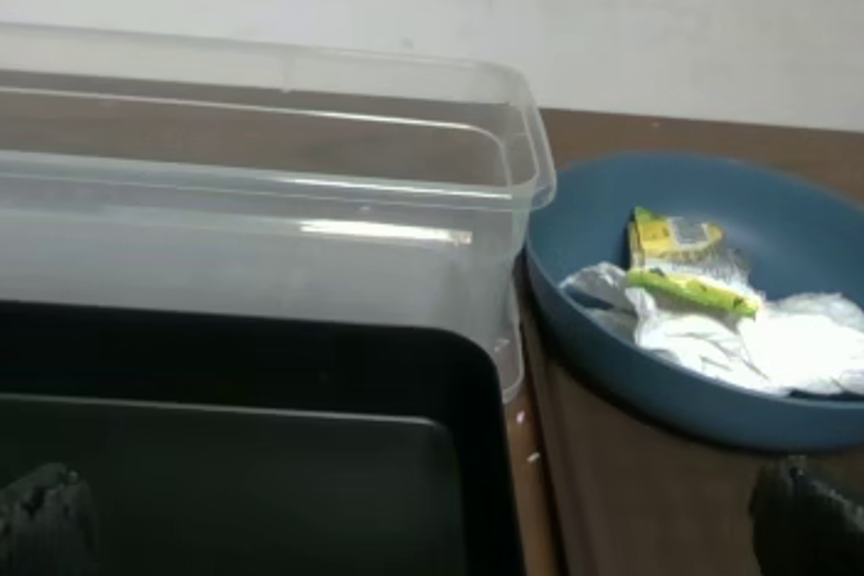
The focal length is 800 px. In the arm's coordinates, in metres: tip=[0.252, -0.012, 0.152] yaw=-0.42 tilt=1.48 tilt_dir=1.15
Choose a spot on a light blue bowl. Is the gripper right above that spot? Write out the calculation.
Light blue bowl: pixel (820, 247)
Where the gripper would land: below the picture
Offset right in the picture ≈ 0.229 m
Offset up in the picture ≈ 0.294 m
Picture right, in the arm's axes = (cos(yaw), sin(yaw)) = (cos(-0.42), sin(-0.42)) = (0.913, -0.408)
Picture up, in the arm's axes = (-sin(yaw), cos(yaw)) = (0.408, 0.913)
Move = offset right × picture right + offset up × picture up = 0.229 × (0.913, -0.408) + 0.294 × (0.408, 0.913) = (0.329, 0.175) m
Goal = tip + move = (0.252, -0.012) + (0.329, 0.175) = (0.581, 0.163) m
Distance to move = √(0.329² + 0.175²) = 0.373 m
Lined up (within 0.02 m)? 0.373 ≥ 0.02, so no
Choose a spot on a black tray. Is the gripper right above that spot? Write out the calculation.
Black tray: pixel (284, 444)
Where the gripper would land: below the picture
Offset right in the picture ≈ -0.034 m
Offset up in the picture ≈ 0.157 m
Picture right, in the arm's axes = (cos(yaw), sin(yaw)) = (cos(-0.42), sin(-0.42)) = (0.913, -0.408)
Picture up, in the arm's axes = (-sin(yaw), cos(yaw)) = (0.408, 0.913)
Move = offset right × picture right + offset up × picture up = -0.034 × (0.913, -0.408) + 0.157 × (0.408, 0.913) = (0.033, 0.157) m
Goal = tip + move = (0.252, -0.012) + (0.033, 0.157) = (0.285, 0.145) m
Distance to move = √(0.033² + 0.157²) = 0.160 m
Lined up (within 0.02 m)? 0.160 ≥ 0.02, so no
